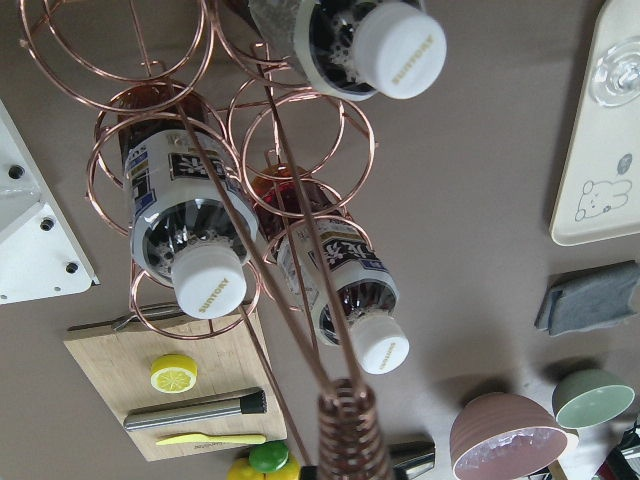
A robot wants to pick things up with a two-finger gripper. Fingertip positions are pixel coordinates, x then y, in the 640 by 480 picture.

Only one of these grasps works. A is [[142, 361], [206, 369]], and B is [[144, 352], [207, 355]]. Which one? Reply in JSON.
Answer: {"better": "A", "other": "slips"}

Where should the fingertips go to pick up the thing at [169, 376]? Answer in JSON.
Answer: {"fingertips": [[143, 368], [204, 371]]}

